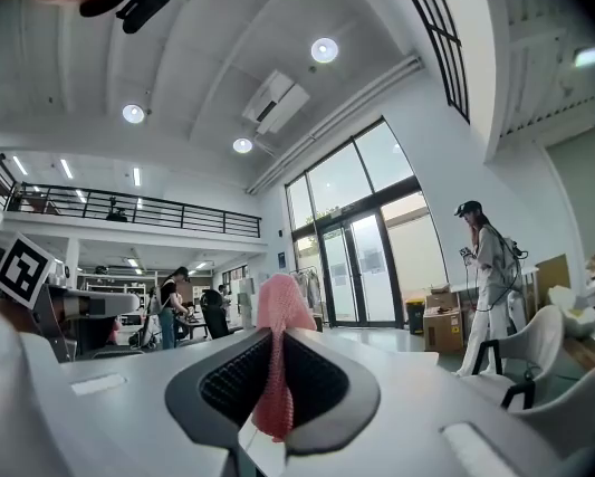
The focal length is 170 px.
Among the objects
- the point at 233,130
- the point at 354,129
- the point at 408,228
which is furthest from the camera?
the point at 233,130

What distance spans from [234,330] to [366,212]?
3193 mm

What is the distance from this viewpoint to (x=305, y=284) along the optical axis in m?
4.032

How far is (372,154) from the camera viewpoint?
11.370 ft

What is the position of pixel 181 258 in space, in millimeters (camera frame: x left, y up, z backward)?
(4263, -715, -5383)

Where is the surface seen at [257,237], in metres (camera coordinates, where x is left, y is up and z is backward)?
(1.324, 0.043, -5.487)

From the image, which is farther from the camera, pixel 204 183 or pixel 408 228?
pixel 204 183

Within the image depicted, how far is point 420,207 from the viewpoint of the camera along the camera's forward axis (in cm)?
274.5

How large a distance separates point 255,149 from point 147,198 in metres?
3.553

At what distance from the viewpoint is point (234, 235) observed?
470.5 centimetres

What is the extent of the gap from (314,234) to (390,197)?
6.572 ft

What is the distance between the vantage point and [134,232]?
2.916 meters

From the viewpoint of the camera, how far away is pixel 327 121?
139.42 inches

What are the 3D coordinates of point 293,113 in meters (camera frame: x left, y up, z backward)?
(0.047, 3.014, -3.608)

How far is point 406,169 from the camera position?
9.582 feet

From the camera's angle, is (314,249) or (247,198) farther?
(247,198)

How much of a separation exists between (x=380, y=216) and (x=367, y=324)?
2176 millimetres

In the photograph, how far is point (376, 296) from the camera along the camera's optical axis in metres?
3.101

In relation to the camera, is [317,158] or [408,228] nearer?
[408,228]

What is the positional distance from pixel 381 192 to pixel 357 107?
6.525 feet

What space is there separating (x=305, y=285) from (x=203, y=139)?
5.192 m

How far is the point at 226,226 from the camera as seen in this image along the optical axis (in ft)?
15.980

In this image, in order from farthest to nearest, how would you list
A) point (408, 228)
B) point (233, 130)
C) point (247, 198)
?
point (247, 198)
point (233, 130)
point (408, 228)
